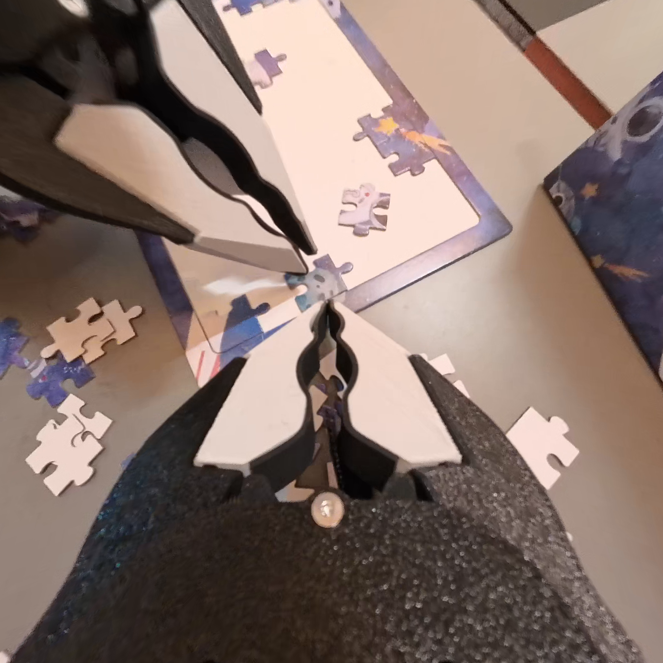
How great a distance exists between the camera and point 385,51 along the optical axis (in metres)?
0.214

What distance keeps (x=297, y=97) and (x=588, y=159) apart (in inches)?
7.56

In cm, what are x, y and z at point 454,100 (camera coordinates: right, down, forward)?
(9.0, -16.6, 20.2)

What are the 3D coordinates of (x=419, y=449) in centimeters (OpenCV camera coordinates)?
(2.1, 2.8, 6.6)

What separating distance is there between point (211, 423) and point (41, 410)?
0.159 meters

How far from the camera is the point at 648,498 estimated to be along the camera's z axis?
14.2 centimetres

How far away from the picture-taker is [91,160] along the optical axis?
79 mm

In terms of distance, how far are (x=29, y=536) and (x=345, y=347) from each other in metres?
0.194

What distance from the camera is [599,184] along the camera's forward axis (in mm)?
156

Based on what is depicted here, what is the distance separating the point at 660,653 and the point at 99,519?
9.31 inches

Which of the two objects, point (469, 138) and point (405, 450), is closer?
point (405, 450)

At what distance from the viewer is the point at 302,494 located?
0.145 meters

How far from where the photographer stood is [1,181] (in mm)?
71

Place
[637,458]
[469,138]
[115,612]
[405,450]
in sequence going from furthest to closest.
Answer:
[469,138] > [637,458] > [405,450] > [115,612]

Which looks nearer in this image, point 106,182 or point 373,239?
point 106,182

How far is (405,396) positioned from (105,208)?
0.104 meters

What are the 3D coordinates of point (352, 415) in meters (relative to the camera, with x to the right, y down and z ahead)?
(0.006, 0.023, 0.074)

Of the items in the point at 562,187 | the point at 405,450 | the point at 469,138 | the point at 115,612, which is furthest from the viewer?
the point at 469,138

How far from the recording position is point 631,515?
0.459ft

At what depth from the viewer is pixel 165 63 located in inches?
3.55

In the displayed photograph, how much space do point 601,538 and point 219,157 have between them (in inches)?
10.08

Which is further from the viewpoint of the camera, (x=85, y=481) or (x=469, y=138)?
(x=469, y=138)

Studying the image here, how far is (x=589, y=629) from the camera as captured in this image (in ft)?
0.135
